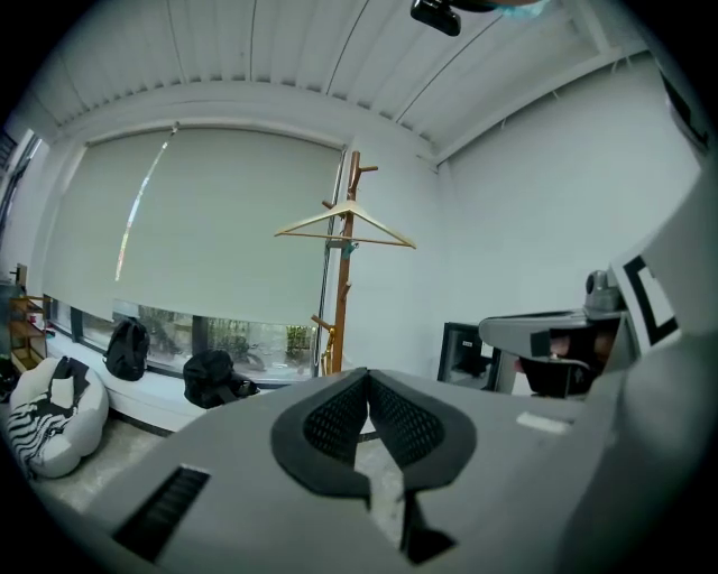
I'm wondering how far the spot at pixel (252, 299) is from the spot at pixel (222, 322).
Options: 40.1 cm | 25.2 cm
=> 40.1 cm
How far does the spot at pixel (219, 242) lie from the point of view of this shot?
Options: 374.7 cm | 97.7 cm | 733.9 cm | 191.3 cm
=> 97.7 cm
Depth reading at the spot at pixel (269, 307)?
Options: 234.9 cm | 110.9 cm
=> 110.9 cm
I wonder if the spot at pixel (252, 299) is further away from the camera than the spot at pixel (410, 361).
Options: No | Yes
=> No
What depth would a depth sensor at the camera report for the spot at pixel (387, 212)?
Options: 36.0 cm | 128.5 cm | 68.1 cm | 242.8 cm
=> 128.5 cm
